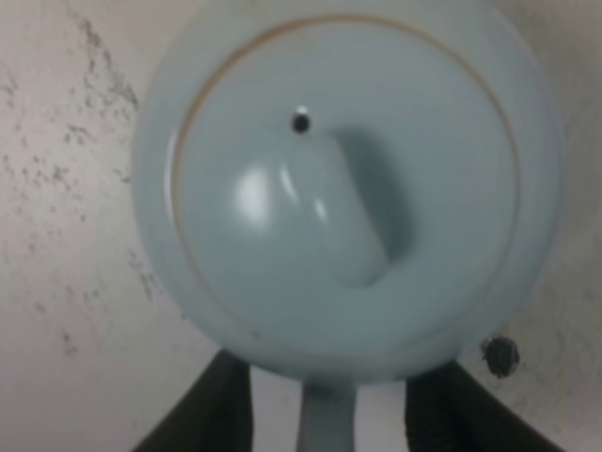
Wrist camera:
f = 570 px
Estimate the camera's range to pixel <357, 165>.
about 3.0 in
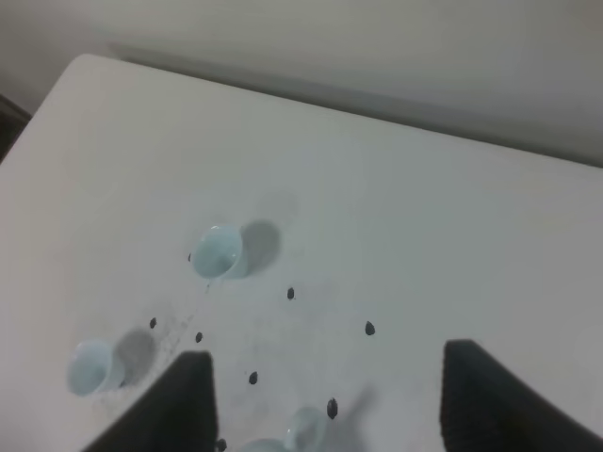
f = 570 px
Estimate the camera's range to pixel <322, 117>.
about 23.8 in
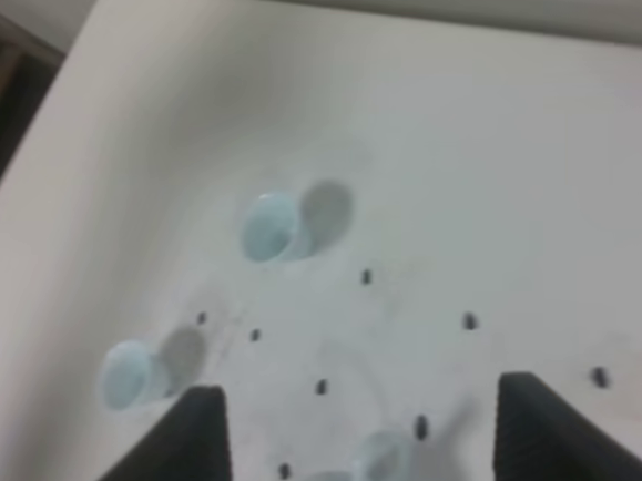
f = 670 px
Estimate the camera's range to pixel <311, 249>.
about 20.0 in
